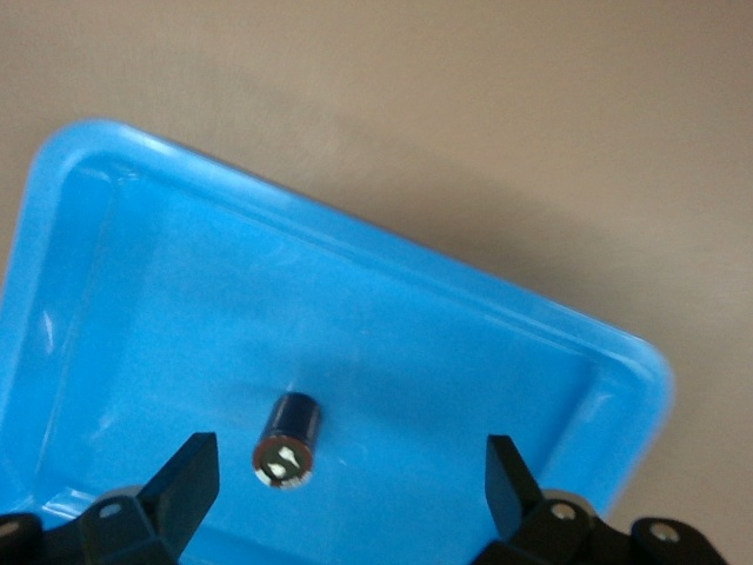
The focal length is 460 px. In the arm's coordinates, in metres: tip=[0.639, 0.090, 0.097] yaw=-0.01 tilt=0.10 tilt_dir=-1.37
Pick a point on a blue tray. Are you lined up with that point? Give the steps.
Blue tray: pixel (181, 291)
Spot straight below the gripper: (358, 361)
Error right in the picture ~ -0.097 m
Error up in the picture ~ 0.044 m
Picture right, in the arm's axes = (cos(yaw), sin(yaw)) = (cos(-0.01), sin(-0.01)) = (1.000, -0.010)
Picture up, in the arm's axes = (-sin(yaw), cos(yaw)) = (0.010, 1.000)
Move = error right * picture right + error up * picture up = -0.097 * (1.000, -0.010) + 0.044 * (0.010, 1.000) = (-0.097, 0.045) m
Goal = tip + move = (0.639, 0.090) + (-0.097, 0.045) = (0.542, 0.135) m
Length of the move = sqrt((-0.097)**2 + 0.045**2) = 0.107 m
Lined up (within 0.02 m)? 0.107 >= 0.02, so no
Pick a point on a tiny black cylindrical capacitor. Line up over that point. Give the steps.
Tiny black cylindrical capacitor: pixel (284, 453)
Spot straight below the gripper: (358, 361)
Error right in the picture ~ -0.037 m
Error up in the picture ~ -0.030 m
Picture right, in the arm's axes = (cos(yaw), sin(yaw)) = (cos(-0.01), sin(-0.01)) = (1.000, -0.010)
Picture up, in the arm's axes = (-sin(yaw), cos(yaw)) = (0.010, 1.000)
Move = error right * picture right + error up * picture up = -0.037 * (1.000, -0.010) + (-0.030) * (0.010, 1.000) = (-0.037, -0.030) m
Goal = tip + move = (0.639, 0.090) + (-0.037, -0.030) = (0.602, 0.060) m
Length of the move = sqrt((-0.037)**2 + (-0.030)**2) = 0.048 m
Lined up before the move (within 0.02 m)? 0.048 >= 0.02, so no
